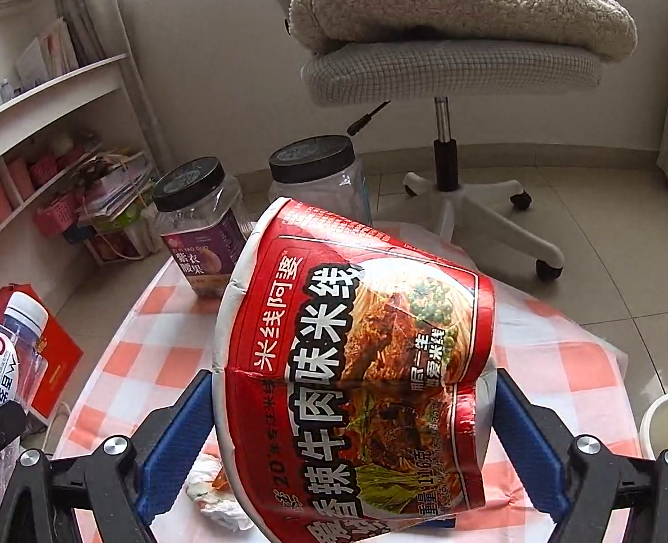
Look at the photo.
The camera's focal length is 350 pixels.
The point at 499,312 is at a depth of 32 centimetres.
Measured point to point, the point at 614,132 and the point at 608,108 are 11 centimetres apart.
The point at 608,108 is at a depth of 87 centimetres.
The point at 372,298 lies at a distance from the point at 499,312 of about 28 centimetres.
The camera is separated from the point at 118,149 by 109 centimetres.
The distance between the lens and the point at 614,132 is 92 centimetres.
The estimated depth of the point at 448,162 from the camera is 69 centimetres.
